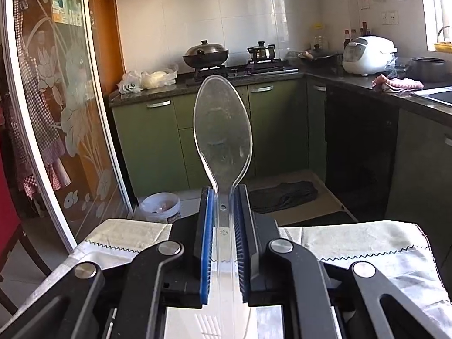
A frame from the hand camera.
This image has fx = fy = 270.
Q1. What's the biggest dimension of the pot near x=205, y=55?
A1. 0.30 meters

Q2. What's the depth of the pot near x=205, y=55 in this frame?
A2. 1.72 meters

